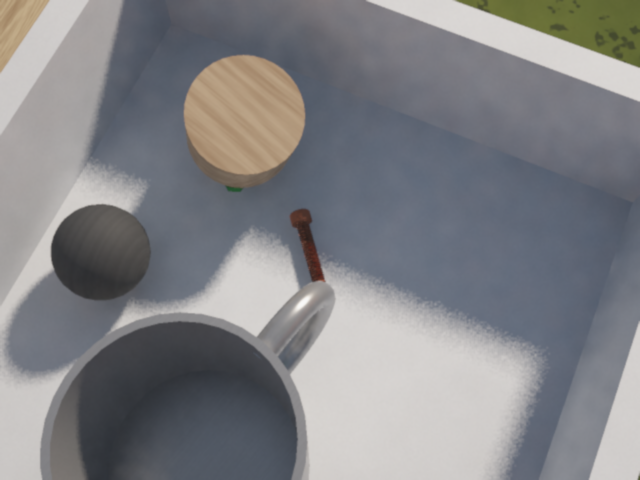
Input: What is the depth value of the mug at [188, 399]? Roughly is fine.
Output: 337 millimetres
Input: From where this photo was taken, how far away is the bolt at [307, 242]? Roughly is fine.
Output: 358 millimetres
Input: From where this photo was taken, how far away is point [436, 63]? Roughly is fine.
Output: 342 millimetres
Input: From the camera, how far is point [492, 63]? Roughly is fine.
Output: 326 millimetres
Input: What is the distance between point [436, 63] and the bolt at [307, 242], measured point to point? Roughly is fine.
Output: 92 millimetres
